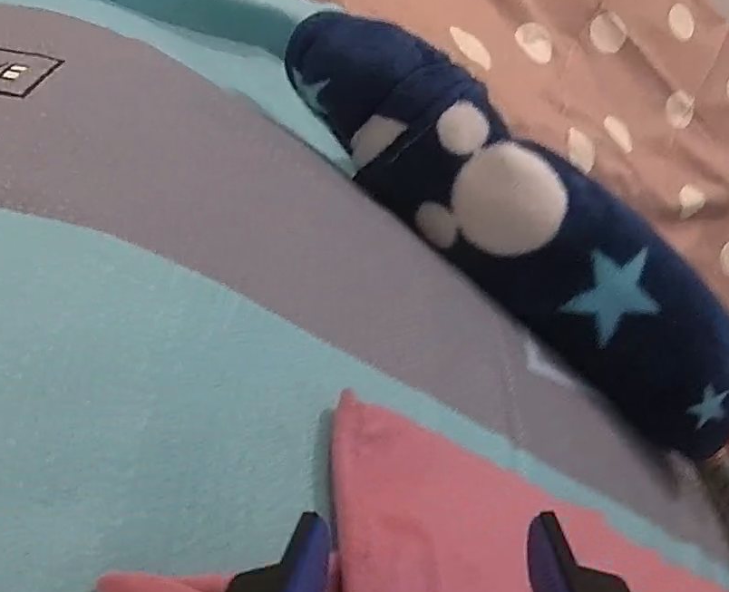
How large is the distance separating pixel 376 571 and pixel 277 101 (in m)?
0.283

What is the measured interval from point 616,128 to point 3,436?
2.908 feet

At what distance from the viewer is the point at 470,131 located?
0.284 meters

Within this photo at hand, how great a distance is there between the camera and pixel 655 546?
247 mm

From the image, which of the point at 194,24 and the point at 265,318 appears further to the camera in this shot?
the point at 194,24

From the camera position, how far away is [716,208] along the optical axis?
35.12 inches

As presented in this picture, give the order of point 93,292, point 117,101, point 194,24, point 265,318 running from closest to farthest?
point 93,292, point 265,318, point 117,101, point 194,24

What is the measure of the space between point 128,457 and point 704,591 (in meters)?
0.325

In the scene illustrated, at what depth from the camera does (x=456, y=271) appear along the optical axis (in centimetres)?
29.5

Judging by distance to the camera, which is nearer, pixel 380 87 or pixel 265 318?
pixel 265 318

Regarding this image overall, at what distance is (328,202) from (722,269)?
0.973 m

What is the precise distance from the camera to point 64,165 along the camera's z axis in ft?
0.566

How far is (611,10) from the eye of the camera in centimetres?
78.3

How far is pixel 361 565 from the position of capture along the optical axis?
0.424 feet

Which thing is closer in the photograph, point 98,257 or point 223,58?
point 98,257

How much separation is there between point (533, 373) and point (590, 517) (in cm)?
7.8

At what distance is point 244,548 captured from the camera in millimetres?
121

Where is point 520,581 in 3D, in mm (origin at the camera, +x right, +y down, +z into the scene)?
(50, 93, 160)

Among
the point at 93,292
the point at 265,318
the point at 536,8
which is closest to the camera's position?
the point at 93,292

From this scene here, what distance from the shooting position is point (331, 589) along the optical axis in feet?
0.406

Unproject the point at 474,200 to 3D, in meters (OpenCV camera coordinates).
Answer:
(0.057, -0.051, 0.290)

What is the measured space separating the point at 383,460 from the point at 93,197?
4.97 inches

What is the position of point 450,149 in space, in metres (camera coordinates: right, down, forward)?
(0.043, -0.078, 0.286)
